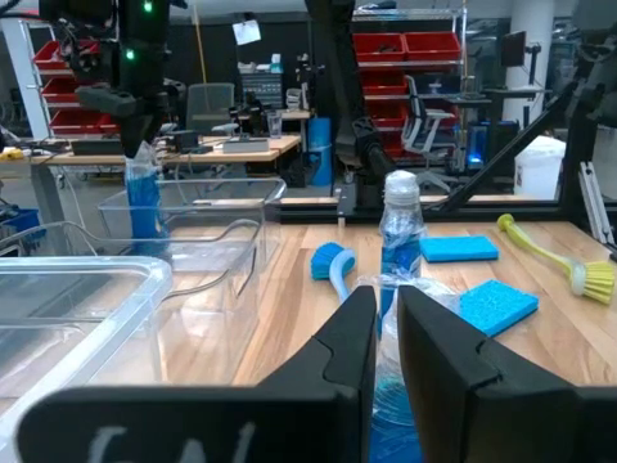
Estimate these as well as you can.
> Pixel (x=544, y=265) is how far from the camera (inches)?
The camera is 21.5 inches from pixel (x=544, y=265).
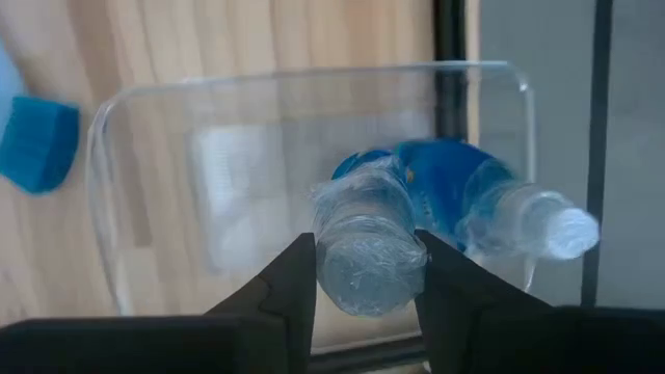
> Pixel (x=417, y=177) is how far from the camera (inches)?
The camera is 8.5 inches from pixel (x=417, y=177).
